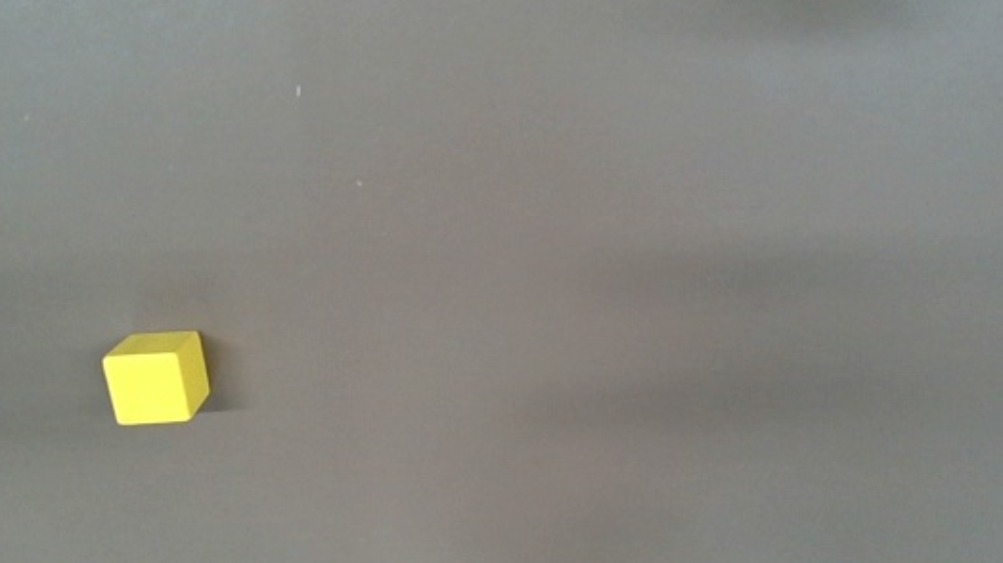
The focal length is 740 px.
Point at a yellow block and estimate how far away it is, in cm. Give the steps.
Position in the image: (156, 370)
Edge pixels: (108, 381), (206, 374)
Size in pixels = √((206 - 108)² + (381 - 374)²) = 98 px
Real size ≈ 6.1 cm
Depth = focal length × real size / size in pixels = 740 × 6.1 / 98 = 46.1 cm
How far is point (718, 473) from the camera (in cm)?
57.6
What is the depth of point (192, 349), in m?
0.502
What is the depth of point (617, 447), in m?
0.564
